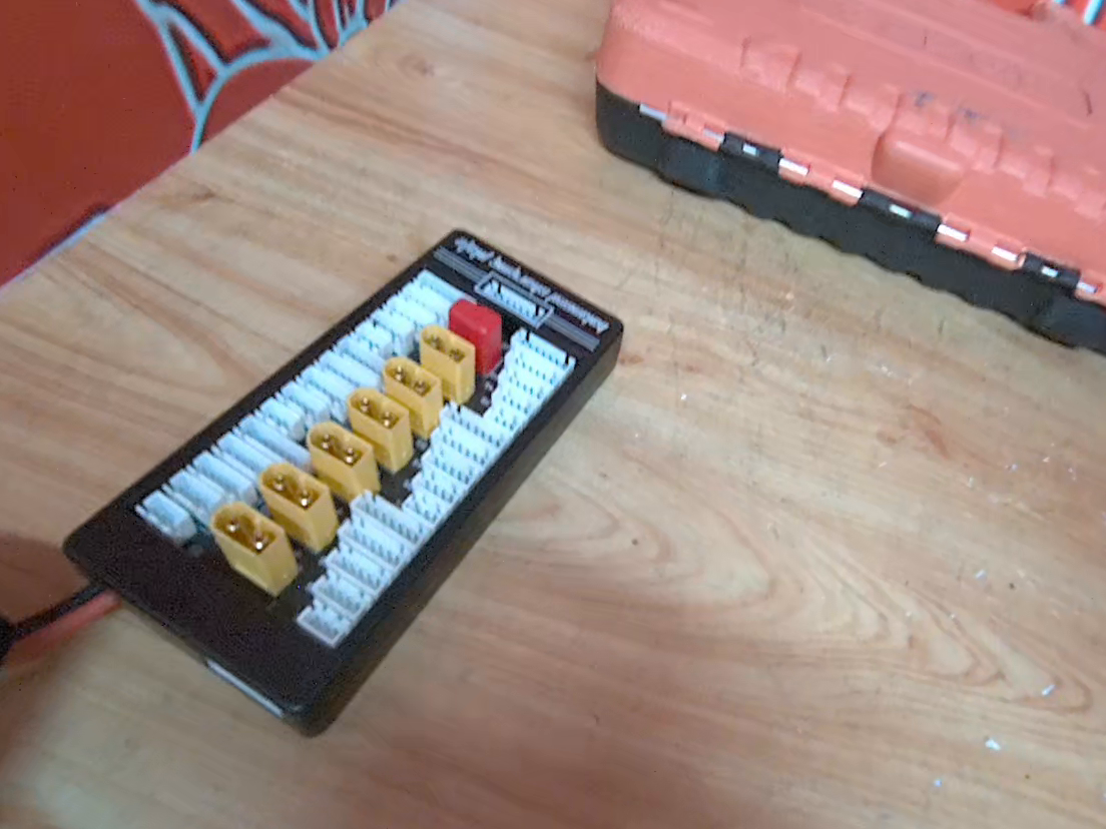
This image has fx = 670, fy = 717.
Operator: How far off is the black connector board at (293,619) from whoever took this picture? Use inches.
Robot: 6.0 inches.
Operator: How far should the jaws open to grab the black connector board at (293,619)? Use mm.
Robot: 70 millimetres.
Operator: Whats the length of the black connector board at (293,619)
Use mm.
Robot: 142 millimetres.
